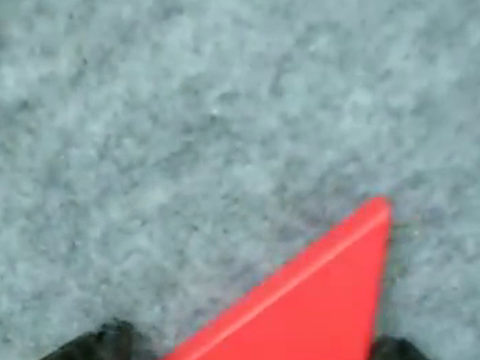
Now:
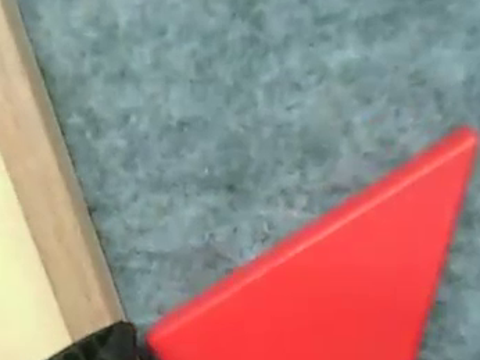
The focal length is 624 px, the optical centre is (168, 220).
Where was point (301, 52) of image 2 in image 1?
[119, 201]
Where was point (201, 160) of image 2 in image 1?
[67, 319]
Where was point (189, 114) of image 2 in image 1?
[41, 283]
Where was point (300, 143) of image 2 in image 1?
[152, 281]
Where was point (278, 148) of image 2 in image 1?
[133, 290]
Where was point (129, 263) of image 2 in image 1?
out of view
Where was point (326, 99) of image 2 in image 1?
[159, 236]
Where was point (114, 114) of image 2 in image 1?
out of view
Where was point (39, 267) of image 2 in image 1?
out of view
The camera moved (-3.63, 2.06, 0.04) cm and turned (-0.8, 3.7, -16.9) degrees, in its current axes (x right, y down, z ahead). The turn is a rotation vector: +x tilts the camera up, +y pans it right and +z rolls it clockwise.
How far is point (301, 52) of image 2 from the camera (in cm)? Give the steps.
In image 1: (119, 201)
Lens distortion: small
Corrected for the turn = (119, 201) rotated by (0.8, -3.7, 16.9) degrees = (88, 173)
Parallax in x = 88 - 301 = -213 px
Pixels from centre = 88 - 168 = -80 px
Depth = (focal length * move right - pixels from centre * move ahead) / parallax = (624 * (-3.63) - (-80) * 0.04) / (-213) = (-2265.12 - (-3.2)) / (-213) = -2261.92 / (-213) = 10.6 cm
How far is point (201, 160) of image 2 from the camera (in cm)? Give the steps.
In image 1: (67, 319)
Lens distortion: small
Corrected for the turn = (67, 319) rotated by (0.8, -3.7, 16.9) degrees = (2, 272)
Parallax in x = 2 - 201 = -199 px
Pixels from centre = 2 - 168 = -166 px
Depth = (focal length * move right - pixels from centre * move ahead) / parallax = (624 * (-3.63) - (-166) * 0.04) / (-199) = (-2265.12 - (-6.64)) / (-199) = -2258.48 / (-199) = 11.3 cm
